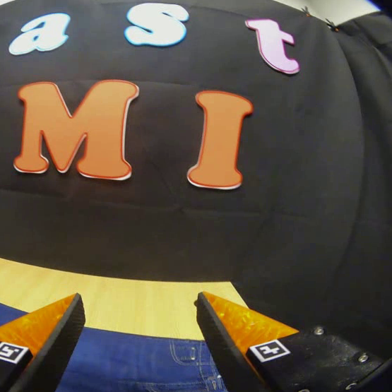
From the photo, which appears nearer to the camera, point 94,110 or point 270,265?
point 94,110

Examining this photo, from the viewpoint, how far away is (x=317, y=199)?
2.598 feet

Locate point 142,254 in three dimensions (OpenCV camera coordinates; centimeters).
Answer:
(-16.6, 21.8, 69.9)

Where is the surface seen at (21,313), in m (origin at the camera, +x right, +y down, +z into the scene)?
(-0.405, 0.342, 0.363)

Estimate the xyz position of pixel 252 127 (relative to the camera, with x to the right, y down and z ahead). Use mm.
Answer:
(190, -236, 671)

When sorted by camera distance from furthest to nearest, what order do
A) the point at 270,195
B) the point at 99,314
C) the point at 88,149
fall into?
1. the point at 270,195
2. the point at 88,149
3. the point at 99,314

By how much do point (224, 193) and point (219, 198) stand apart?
25 millimetres

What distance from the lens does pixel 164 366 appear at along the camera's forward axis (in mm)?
336

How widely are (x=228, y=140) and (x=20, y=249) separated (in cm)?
80.4

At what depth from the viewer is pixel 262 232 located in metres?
0.775

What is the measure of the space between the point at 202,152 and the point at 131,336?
1.910 feet

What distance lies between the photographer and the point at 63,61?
0.493 meters

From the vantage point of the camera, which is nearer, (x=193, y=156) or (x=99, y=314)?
(x=99, y=314)

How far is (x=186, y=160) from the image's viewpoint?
25.34 inches

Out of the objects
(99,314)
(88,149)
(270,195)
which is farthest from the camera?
(270,195)

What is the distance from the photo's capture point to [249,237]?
76.8cm

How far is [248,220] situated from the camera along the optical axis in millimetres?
747

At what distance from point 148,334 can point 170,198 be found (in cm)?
43.1

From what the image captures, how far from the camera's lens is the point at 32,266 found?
0.608m

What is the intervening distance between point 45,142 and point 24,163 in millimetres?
104

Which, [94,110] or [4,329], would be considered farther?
[94,110]

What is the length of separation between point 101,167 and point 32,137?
0.244m

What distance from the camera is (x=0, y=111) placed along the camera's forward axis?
0.466 metres
